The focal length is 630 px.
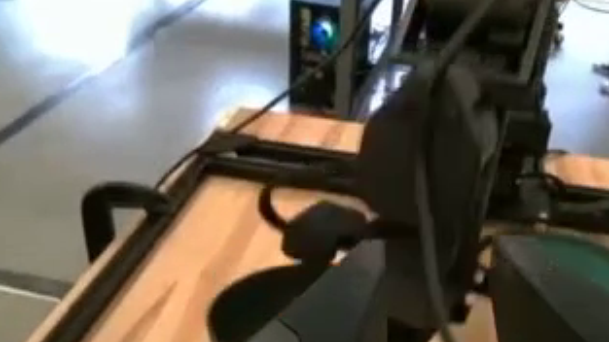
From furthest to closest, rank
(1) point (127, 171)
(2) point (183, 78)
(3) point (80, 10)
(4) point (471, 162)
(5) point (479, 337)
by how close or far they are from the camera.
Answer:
1. (3) point (80, 10)
2. (2) point (183, 78)
3. (1) point (127, 171)
4. (5) point (479, 337)
5. (4) point (471, 162)

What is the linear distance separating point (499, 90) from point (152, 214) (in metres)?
0.493

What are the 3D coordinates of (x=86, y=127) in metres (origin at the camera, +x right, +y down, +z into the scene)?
(-0.891, -0.183, 2.724)

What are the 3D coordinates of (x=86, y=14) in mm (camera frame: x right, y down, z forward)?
(-1280, -934, 3888)

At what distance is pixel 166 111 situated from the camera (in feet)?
9.357

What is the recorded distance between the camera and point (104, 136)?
2660mm

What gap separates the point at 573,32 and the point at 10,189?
3.336 meters

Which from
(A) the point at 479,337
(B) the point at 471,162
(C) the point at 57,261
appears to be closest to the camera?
(B) the point at 471,162

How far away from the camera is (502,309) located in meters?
0.095

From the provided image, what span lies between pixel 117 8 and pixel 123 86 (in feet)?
3.807

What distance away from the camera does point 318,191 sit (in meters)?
0.798

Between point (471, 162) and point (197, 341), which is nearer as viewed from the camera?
point (471, 162)

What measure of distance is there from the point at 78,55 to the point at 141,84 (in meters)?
0.512

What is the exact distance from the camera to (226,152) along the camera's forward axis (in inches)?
33.24

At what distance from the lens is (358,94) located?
2500 mm

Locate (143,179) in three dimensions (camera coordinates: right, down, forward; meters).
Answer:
(-0.579, 0.030, 2.385)

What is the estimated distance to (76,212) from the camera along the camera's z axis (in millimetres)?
2212

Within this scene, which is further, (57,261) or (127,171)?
(127,171)

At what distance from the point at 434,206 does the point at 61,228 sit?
6.659ft

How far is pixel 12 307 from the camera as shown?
1.836 meters

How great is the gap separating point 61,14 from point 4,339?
8.590ft

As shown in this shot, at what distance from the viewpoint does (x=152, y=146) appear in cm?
259.9

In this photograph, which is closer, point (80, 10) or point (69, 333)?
point (69, 333)
